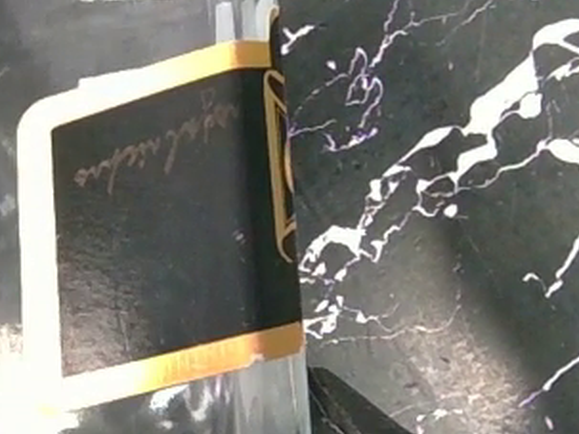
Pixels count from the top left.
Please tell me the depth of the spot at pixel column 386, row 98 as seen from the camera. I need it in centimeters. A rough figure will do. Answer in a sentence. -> It's roughly 32 centimetres from the lens.
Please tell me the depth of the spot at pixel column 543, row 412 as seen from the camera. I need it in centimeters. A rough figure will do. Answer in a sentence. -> It's roughly 30 centimetres from the lens.
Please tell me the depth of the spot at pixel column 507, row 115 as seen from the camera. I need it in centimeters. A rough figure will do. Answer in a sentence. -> It's roughly 30 centimetres from the lens.
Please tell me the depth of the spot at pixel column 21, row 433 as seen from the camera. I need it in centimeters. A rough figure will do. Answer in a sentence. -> It's roughly 10 centimetres from the lens.
